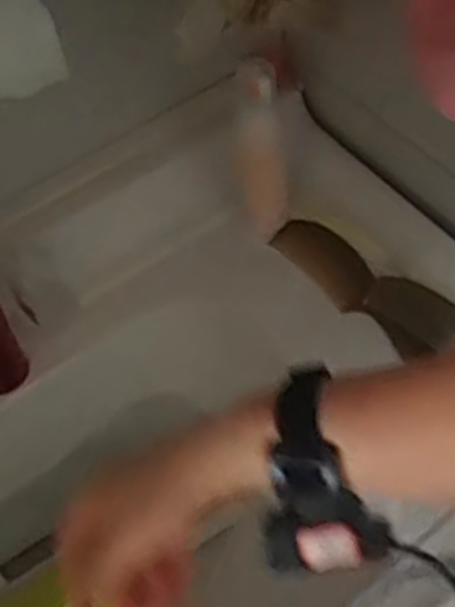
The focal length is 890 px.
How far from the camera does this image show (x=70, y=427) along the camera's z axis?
32.61 inches

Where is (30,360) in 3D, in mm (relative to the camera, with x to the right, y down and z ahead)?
(-175, 49, 806)

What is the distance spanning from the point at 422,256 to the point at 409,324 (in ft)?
0.229

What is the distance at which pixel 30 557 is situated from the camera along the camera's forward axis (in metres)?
0.795

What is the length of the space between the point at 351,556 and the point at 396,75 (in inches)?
17.25

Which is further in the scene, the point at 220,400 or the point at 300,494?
the point at 220,400

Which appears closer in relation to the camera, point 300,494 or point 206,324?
point 300,494

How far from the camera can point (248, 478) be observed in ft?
1.570

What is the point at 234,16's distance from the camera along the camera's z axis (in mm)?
645

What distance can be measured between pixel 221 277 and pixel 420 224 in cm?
18.9

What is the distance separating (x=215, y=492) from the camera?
0.480m

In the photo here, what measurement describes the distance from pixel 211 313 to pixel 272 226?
10.0cm

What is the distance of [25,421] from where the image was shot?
81.1 centimetres

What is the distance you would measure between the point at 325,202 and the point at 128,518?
1.398 ft

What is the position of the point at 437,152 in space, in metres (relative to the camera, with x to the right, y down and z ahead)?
(0.184, -0.132, 0.768)

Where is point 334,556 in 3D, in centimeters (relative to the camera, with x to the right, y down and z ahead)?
(5.7, 13.3, 49.1)

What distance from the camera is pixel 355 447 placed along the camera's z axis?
0.453 m

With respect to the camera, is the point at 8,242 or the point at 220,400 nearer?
the point at 8,242

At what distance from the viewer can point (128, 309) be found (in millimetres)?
825

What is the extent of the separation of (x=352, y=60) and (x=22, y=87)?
36.4 cm

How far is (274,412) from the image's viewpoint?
474 mm

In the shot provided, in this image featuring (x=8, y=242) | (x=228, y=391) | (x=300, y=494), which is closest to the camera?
(x=300, y=494)

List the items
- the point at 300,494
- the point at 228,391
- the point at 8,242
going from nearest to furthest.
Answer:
1. the point at 300,494
2. the point at 8,242
3. the point at 228,391
